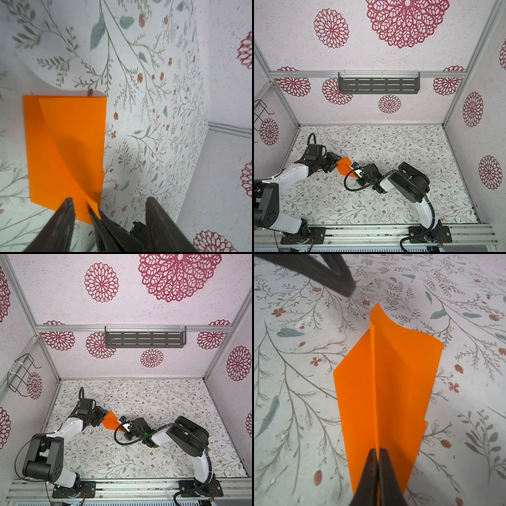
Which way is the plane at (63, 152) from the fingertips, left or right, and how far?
4.9 cm to the left
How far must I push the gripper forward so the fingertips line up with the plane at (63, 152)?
6.2 cm
